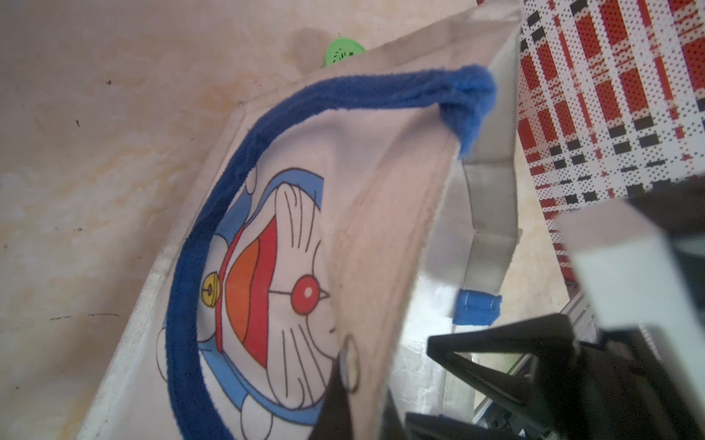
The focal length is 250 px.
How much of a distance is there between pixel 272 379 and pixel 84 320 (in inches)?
9.22

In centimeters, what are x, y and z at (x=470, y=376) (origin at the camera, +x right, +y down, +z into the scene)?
(7.8, 10.1, 16.6)

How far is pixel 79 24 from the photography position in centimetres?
24.8

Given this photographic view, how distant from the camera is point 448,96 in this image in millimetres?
75

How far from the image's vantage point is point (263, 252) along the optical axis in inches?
5.85

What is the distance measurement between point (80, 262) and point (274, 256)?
231mm

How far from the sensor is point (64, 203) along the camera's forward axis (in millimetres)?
231

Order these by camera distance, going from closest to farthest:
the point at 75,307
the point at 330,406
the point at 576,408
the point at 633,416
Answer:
the point at 330,406
the point at 633,416
the point at 576,408
the point at 75,307

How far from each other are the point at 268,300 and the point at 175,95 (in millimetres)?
269

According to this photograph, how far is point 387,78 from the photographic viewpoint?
0.089 meters

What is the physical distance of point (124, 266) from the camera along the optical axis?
24.5 centimetres

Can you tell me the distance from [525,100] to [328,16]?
47.4 cm

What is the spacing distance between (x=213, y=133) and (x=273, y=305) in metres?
0.240

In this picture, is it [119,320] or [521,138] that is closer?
[119,320]

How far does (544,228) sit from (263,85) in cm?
61.7

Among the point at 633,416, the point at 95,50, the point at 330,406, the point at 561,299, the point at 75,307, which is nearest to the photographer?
the point at 330,406

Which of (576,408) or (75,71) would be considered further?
(75,71)

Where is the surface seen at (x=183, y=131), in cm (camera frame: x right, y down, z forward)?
(-19.2, -9.0, 27.7)

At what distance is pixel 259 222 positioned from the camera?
158 millimetres

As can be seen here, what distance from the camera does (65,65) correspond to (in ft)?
0.791

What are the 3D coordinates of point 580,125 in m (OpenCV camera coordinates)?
(0.461, -0.176, 0.503)

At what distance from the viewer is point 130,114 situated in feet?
0.847

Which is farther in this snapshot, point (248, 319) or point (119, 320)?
point (119, 320)
